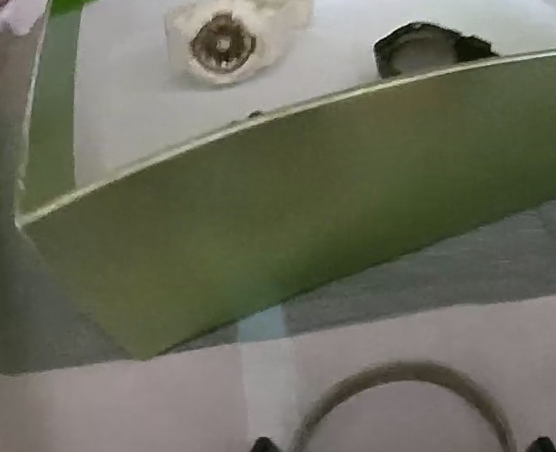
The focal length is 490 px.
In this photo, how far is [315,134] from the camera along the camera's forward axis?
10.5 cm

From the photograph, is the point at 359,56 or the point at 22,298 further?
the point at 359,56

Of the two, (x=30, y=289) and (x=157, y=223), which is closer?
(x=157, y=223)

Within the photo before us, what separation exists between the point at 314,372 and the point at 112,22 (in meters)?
0.22

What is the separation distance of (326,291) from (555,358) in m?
0.07

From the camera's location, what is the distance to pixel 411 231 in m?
0.15

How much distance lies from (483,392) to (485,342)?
0.02m

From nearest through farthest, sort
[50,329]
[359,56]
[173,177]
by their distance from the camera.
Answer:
1. [173,177]
2. [50,329]
3. [359,56]

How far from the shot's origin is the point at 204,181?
104 millimetres

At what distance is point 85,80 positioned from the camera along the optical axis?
0.25 m

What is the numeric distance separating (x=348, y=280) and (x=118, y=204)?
3.19 inches

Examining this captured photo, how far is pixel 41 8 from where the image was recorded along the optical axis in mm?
344

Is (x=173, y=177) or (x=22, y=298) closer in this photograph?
(x=173, y=177)

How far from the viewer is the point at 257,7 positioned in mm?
204

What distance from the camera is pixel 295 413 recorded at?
13.0cm

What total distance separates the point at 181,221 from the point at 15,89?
23.0cm

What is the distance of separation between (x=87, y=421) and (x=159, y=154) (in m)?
0.09

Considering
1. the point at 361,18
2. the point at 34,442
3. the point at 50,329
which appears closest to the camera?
the point at 34,442

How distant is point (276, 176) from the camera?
0.363 feet

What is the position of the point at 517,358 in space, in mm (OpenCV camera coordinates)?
(70, 38, 129)

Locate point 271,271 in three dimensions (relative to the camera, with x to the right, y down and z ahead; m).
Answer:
(-0.002, 0.013, 0.137)

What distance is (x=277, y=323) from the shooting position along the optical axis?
149 mm

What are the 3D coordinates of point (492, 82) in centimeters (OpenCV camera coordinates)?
(4.9, -3.6, 10.7)
